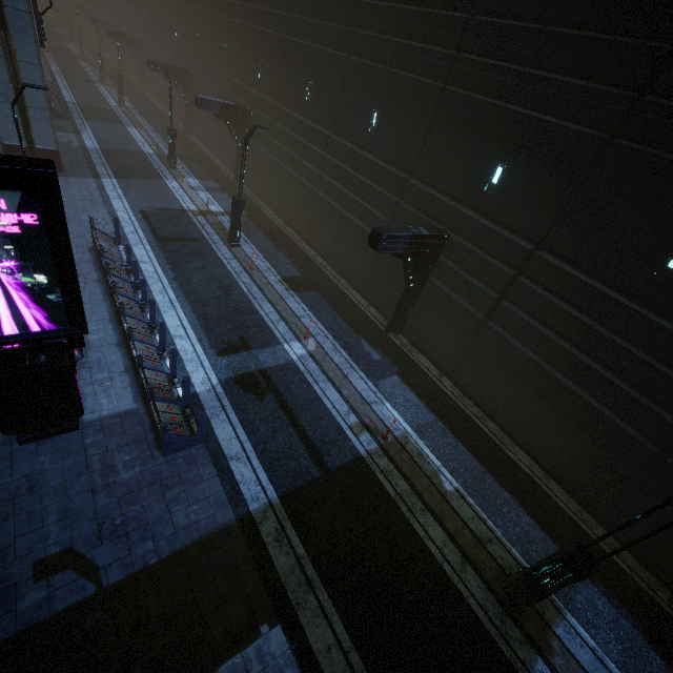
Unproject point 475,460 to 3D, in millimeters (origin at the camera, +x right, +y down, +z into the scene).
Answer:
(4590, 4071, 11086)

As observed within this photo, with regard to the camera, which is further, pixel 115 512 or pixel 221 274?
pixel 221 274

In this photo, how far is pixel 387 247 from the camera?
1112cm

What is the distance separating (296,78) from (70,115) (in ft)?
66.4

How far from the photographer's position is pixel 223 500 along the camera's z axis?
7922 millimetres

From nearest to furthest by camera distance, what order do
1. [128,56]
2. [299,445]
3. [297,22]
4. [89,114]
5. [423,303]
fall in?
[299,445] < [423,303] < [297,22] < [89,114] < [128,56]

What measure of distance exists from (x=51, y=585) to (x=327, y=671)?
5223 mm

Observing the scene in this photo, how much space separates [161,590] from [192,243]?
566 inches

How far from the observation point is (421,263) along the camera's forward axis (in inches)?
504

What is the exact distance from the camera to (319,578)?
7250mm

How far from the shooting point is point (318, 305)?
50.9 feet

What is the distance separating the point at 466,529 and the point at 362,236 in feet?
41.7

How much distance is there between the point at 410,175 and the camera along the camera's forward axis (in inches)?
558

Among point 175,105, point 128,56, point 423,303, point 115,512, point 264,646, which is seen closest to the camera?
point 264,646

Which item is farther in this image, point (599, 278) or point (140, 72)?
point (140, 72)

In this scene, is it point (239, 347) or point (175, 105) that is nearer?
point (239, 347)

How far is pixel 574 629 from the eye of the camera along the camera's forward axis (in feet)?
26.1

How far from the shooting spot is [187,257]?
15.5 metres

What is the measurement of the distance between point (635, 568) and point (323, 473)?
9438 millimetres

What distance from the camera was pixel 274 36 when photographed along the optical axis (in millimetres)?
19234

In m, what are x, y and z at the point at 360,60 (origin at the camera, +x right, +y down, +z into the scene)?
(1.03, -12.07, 14.71)

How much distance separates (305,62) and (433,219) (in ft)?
39.1

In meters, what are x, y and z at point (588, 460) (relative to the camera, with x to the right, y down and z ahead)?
(7.92, 3.88, 10.58)
